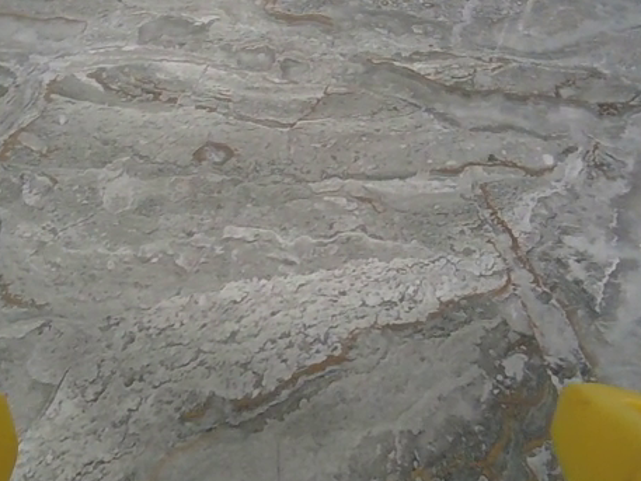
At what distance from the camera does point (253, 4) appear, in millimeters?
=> The depth is 249 millimeters.
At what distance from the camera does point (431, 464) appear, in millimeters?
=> The depth is 144 millimeters.
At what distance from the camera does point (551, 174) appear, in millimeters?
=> The depth is 204 millimeters.
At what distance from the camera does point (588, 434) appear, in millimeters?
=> The depth is 91 millimeters.
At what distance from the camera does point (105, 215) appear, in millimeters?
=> The depth is 177 millimeters.
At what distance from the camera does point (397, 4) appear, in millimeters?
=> The depth is 257 millimeters.
